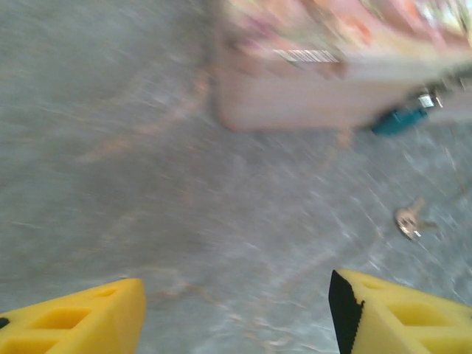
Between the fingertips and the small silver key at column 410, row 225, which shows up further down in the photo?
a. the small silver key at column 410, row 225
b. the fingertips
b

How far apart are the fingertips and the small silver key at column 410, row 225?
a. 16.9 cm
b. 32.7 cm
a

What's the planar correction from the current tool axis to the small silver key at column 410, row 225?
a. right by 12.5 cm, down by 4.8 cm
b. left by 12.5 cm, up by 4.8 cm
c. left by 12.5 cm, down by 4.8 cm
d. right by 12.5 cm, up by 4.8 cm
a

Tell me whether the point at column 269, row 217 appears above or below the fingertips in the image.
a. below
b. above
b

